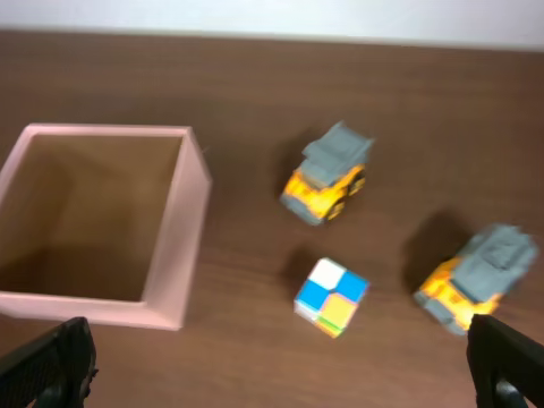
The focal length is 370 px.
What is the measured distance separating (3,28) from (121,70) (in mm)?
285

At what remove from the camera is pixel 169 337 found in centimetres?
38.1

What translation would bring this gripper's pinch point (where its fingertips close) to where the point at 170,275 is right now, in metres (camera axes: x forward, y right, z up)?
(0.250, -0.095, -0.033)

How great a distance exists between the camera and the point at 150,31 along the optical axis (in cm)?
63.6

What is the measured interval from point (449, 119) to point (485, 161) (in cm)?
7.7

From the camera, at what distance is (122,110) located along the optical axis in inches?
21.48

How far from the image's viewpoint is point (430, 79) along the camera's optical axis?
0.536 metres

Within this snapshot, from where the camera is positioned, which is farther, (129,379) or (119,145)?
(119,145)

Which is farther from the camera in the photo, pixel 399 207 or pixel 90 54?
pixel 90 54

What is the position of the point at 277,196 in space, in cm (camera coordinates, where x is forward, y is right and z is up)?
(45.5, 0.6, 0.9)

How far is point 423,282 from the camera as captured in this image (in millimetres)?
391

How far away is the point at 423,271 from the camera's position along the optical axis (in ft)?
1.304

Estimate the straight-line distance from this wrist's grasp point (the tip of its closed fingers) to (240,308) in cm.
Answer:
30.7

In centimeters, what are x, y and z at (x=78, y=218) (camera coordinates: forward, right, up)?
(45.7, -24.2, -1.8)

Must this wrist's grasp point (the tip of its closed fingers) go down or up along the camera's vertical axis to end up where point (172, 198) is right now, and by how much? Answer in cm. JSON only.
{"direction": "up", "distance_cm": 3.9}

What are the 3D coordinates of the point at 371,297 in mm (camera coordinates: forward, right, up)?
(387, 104, -98)

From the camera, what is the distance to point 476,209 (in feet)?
1.409

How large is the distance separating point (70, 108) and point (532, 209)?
64.1cm

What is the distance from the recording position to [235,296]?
39.7cm

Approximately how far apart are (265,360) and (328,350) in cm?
6.3

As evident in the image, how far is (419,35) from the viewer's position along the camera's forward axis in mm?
572

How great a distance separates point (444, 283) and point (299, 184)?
0.578 feet

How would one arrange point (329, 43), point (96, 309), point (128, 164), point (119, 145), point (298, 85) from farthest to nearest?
1. point (329, 43)
2. point (298, 85)
3. point (128, 164)
4. point (119, 145)
5. point (96, 309)

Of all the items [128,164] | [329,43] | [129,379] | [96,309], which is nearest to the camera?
[96,309]

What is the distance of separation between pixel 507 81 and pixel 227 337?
519 mm

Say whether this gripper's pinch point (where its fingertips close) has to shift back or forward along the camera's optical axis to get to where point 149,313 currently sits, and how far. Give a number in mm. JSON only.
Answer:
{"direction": "forward", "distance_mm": 221}
